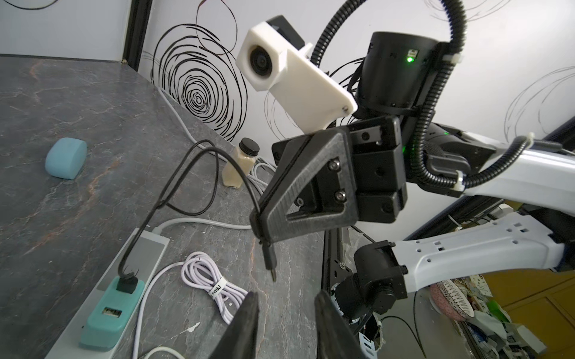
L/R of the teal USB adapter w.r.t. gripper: Left.
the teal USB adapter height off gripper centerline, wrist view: Down by 7.5 cm.
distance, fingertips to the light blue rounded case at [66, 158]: 34.1 cm.
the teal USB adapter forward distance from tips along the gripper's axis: 4.0 cm.
